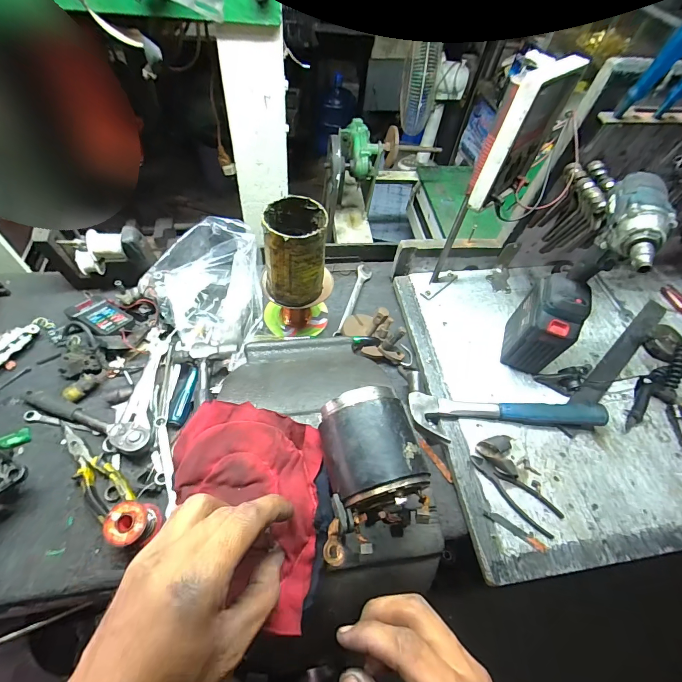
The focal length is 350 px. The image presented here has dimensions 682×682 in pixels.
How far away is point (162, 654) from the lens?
0.573ft

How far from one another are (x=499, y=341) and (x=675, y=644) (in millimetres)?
1470

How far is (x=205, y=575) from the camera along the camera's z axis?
7.38 inches

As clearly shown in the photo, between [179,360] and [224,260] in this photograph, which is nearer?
[179,360]

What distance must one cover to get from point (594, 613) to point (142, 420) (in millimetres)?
1743

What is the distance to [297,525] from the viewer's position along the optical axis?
27.0 centimetres

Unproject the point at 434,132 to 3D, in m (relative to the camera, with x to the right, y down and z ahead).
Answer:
(0.452, -1.012, 1.719)

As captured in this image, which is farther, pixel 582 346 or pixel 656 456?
pixel 582 346

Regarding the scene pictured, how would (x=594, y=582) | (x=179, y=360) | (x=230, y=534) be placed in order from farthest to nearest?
(x=594, y=582), (x=179, y=360), (x=230, y=534)

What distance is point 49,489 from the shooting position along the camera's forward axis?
536 millimetres

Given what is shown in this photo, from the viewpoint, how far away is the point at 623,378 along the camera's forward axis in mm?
705

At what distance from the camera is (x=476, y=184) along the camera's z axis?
1.721 ft

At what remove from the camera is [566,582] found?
1.393m

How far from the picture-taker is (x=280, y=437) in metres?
0.313

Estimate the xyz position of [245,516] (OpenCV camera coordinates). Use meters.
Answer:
(-0.059, 0.108, 0.218)

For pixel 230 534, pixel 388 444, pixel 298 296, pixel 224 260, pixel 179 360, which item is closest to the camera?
pixel 230 534

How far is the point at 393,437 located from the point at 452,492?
15.73 inches

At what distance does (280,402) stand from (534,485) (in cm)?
46.0

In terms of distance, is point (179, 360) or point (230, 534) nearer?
point (230, 534)

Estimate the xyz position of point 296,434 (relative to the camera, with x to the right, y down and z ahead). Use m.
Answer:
(-0.039, 0.082, 0.310)

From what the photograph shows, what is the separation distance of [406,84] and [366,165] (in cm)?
87.6

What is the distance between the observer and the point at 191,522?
23.0 cm

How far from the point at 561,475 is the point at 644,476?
148 millimetres
